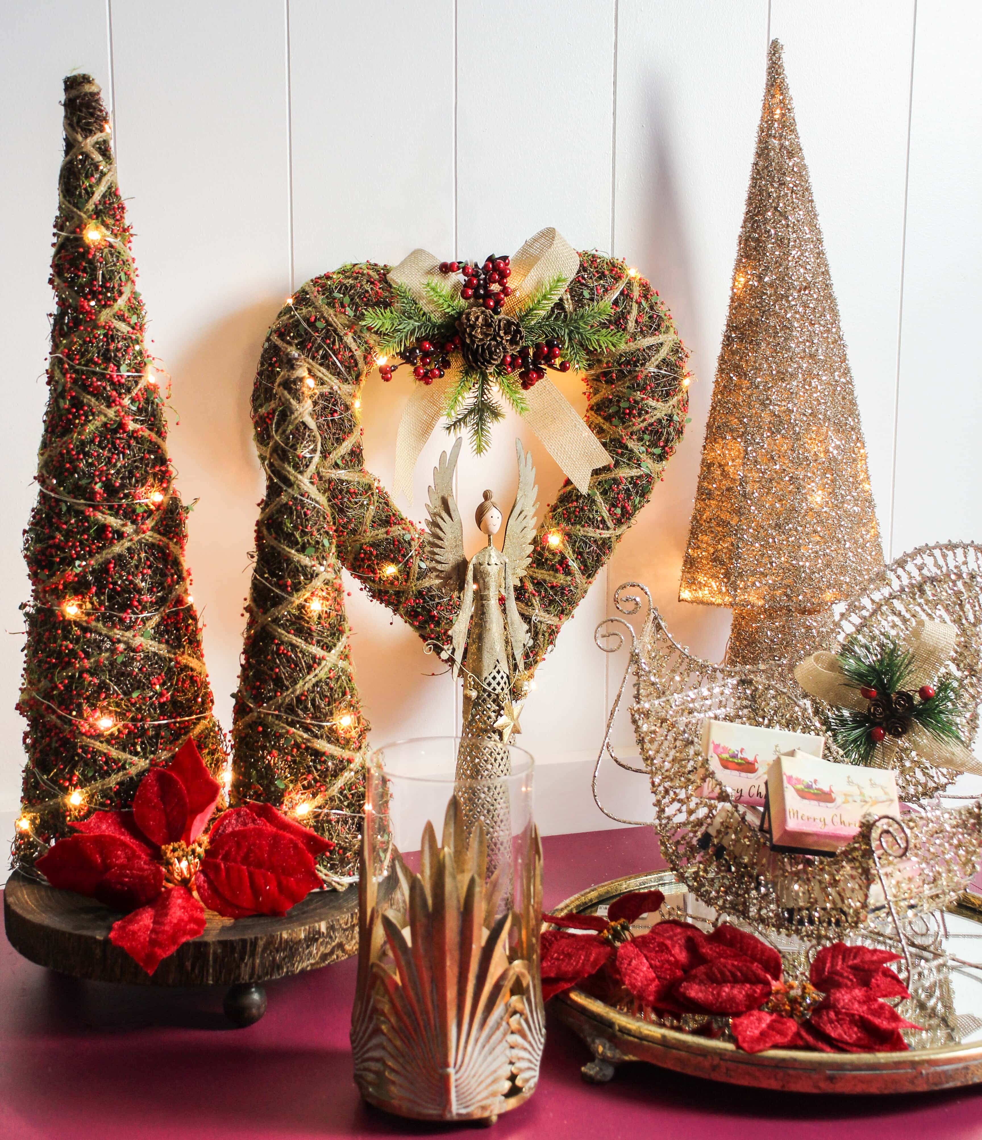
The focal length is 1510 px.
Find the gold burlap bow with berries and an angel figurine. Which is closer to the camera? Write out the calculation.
Gold burlap bow with berries: at (538, 398), depth ≈ 127.1 cm
Angel figurine: at (485, 627), depth ≈ 107.5 cm
Depths: 107.5 < 127.1
Closer to the camera: angel figurine
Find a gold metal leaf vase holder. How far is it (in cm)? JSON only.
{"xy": [447, 942], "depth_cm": 89.4}
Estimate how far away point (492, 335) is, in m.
1.22
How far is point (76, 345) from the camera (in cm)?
105.1
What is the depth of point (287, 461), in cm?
109.5
